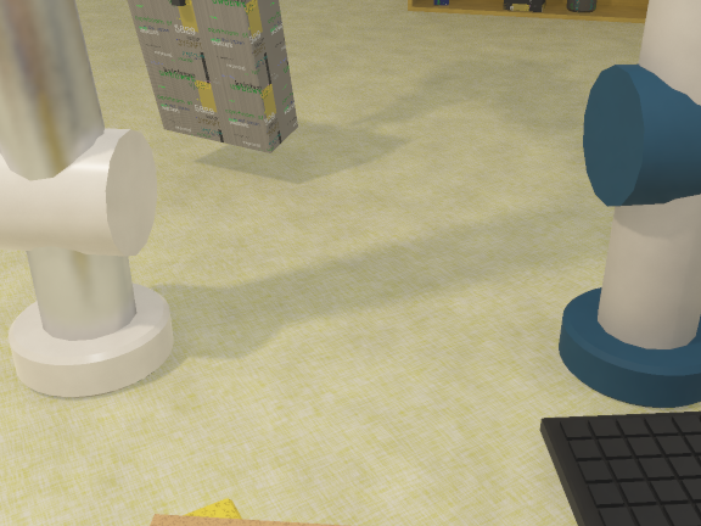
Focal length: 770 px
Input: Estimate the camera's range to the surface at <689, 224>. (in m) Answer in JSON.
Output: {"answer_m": 0.49}
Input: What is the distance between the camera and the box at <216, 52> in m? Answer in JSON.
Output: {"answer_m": 0.80}
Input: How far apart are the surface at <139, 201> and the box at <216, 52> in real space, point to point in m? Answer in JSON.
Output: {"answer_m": 0.31}
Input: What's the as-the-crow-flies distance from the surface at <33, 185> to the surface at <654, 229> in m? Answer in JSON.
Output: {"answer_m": 0.40}
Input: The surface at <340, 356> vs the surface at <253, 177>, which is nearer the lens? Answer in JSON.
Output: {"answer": "surface at <340, 356>"}
